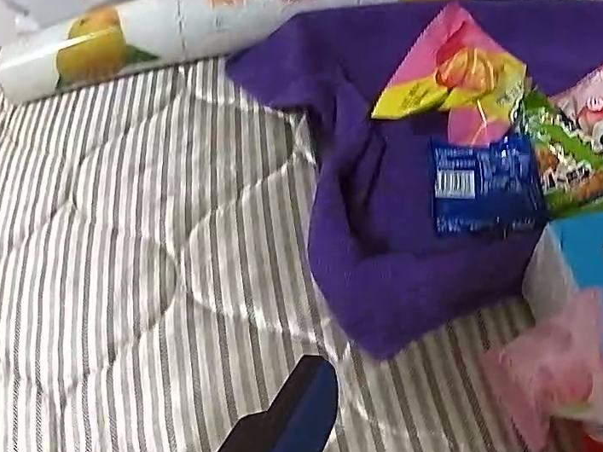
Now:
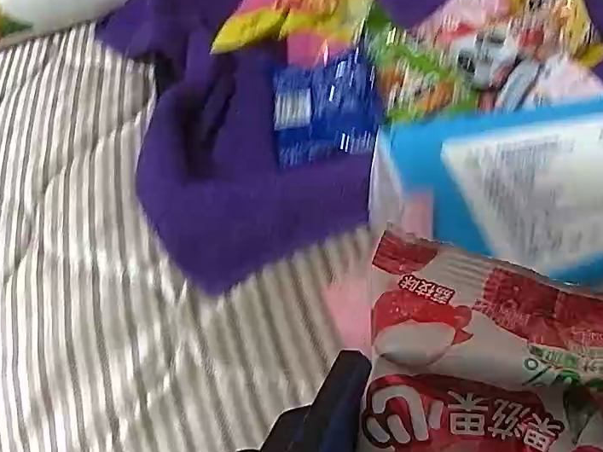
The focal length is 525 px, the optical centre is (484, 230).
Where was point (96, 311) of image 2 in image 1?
[257, 367]
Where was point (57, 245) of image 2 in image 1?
[208, 295]
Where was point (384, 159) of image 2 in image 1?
[553, 251]
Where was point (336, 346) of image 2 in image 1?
[492, 409]
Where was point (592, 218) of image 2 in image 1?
out of view
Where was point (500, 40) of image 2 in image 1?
out of view
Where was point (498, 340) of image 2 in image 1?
out of view
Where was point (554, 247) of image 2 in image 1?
out of view
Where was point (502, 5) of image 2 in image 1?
out of view
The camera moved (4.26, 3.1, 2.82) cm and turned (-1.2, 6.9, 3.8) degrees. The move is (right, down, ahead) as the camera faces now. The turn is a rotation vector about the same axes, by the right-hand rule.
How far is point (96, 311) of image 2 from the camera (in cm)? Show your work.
In image 1: (257, 367)
Lens distortion: too large to triangulate
Estimated depth ≈ 18.3 cm
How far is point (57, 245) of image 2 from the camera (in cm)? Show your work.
In image 1: (208, 295)
Lens distortion: too large to triangulate
Estimated depth ≈ 19.2 cm
